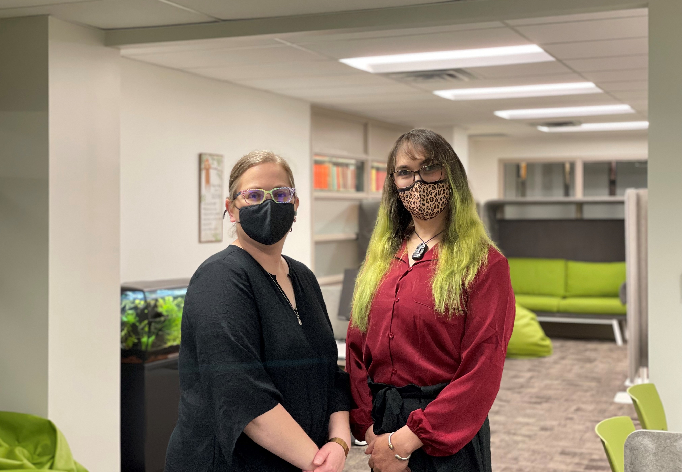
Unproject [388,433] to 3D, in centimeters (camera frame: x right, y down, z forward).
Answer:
(13, 53, 193)

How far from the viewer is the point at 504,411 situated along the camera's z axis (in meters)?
5.55

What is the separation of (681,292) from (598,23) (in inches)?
65.3

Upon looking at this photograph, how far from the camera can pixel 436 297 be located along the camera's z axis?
6.31 ft

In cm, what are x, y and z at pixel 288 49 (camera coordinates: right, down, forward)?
(-33, -118, 455)

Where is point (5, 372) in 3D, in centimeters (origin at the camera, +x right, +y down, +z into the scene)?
(-161, 65, 343)

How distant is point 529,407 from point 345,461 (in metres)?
4.02

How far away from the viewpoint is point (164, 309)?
419cm

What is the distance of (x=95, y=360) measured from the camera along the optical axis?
362 centimetres

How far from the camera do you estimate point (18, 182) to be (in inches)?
133

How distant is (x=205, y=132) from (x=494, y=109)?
10.6ft

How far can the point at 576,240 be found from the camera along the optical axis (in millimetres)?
9570

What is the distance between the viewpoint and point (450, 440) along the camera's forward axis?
186 cm

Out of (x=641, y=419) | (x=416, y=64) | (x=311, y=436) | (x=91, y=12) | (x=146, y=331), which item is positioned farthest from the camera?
(x=416, y=64)

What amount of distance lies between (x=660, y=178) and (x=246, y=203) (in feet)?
6.14

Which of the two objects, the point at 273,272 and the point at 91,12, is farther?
the point at 91,12

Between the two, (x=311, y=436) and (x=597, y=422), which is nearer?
(x=311, y=436)

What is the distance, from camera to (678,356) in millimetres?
2998

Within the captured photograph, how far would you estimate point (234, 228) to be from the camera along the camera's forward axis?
2.03 m

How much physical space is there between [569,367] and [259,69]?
426cm

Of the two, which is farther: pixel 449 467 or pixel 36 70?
pixel 36 70

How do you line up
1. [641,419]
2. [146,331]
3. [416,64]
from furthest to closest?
1. [416,64]
2. [146,331]
3. [641,419]

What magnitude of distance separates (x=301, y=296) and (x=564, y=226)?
828cm
